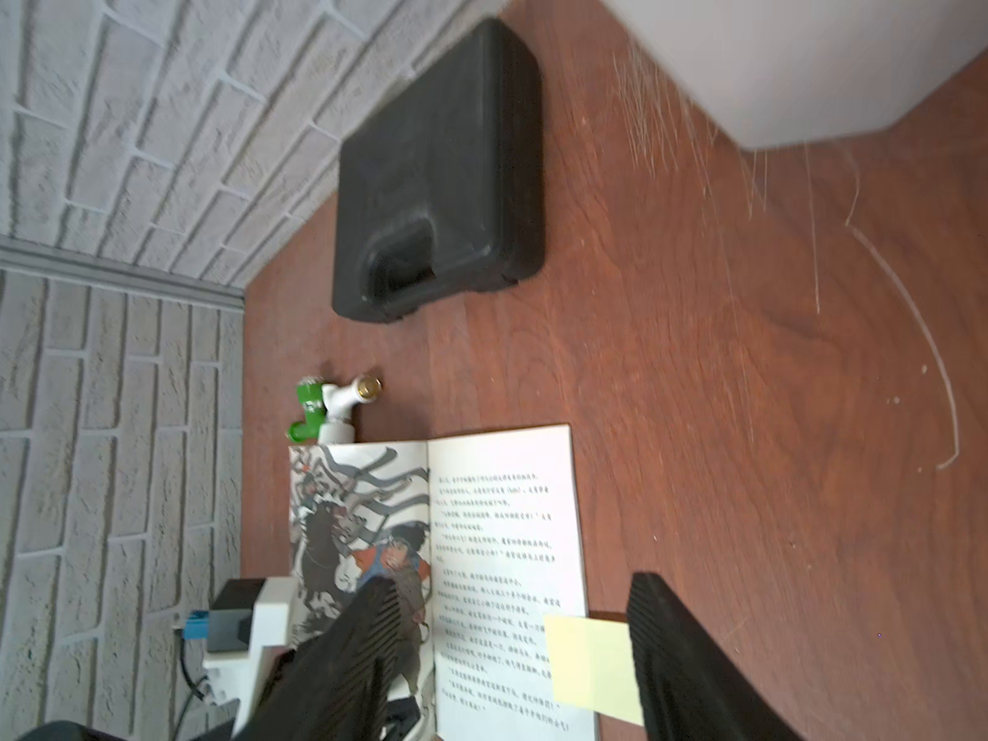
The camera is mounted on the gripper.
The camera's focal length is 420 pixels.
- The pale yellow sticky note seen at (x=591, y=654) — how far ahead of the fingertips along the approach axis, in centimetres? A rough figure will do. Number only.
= 11
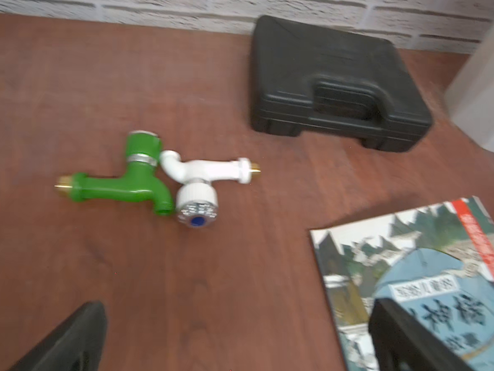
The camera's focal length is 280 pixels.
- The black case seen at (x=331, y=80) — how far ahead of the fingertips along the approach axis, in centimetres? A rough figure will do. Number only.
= 30
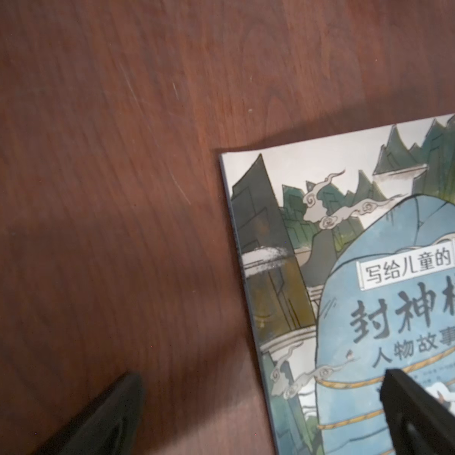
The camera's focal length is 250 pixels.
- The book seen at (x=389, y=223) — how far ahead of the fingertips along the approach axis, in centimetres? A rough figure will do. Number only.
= 7
